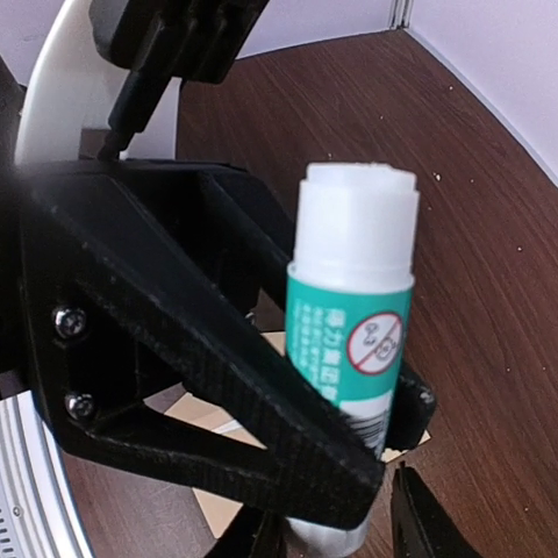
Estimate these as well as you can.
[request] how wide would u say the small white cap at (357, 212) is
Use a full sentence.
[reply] The small white cap at (357, 212) has a width of 0.7 in.
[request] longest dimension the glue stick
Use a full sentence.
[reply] At full length, the glue stick measures close to 1.4 in.
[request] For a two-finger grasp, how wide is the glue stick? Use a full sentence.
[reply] The true width of the glue stick is 0.7 in.
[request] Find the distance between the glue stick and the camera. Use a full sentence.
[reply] As far as I can tell, the glue stick is 2.1 in from the camera.
